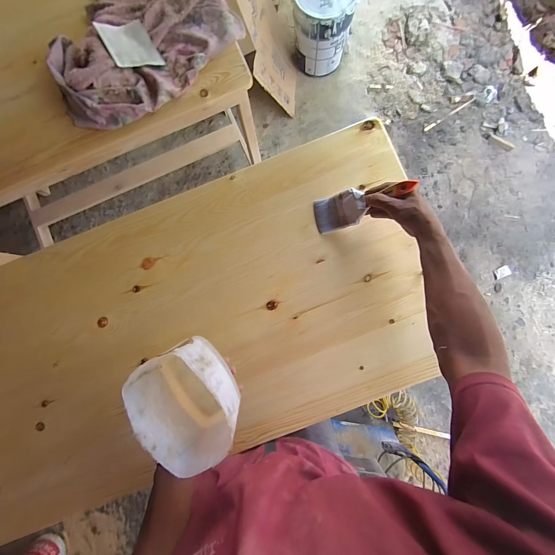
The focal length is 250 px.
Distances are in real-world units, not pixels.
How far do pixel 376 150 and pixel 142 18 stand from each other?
2.223 ft

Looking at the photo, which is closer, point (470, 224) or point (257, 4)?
point (257, 4)

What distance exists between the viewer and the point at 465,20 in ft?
5.38

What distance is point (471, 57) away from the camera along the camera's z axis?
5.314ft

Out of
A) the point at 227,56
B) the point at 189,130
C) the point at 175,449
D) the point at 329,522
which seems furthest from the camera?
the point at 189,130

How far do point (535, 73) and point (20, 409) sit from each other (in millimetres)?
2900

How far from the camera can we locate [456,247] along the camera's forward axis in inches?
56.82

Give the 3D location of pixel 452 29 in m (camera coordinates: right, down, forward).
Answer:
(1.140, -1.613, 1.660)

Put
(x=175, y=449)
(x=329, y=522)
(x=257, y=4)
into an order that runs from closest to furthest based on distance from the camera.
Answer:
(x=329, y=522), (x=175, y=449), (x=257, y=4)

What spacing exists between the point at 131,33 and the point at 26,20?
372 mm

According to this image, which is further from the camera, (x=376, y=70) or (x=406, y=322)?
(x=376, y=70)

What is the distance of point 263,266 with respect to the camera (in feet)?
1.90

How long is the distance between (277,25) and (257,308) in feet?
5.26

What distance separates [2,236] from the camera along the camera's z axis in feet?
4.66

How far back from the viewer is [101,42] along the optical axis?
608 mm

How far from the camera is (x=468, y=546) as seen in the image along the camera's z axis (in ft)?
0.66

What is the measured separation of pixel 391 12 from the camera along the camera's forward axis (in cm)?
155.9

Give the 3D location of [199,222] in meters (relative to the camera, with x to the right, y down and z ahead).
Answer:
(-0.186, -0.130, 0.609)

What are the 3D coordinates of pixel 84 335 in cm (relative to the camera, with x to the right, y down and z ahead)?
(-44.6, 13.4, 58.9)

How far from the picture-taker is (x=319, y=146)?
0.61 m

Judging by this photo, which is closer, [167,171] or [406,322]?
[406,322]

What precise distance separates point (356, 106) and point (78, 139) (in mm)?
1327

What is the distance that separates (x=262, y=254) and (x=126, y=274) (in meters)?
0.32
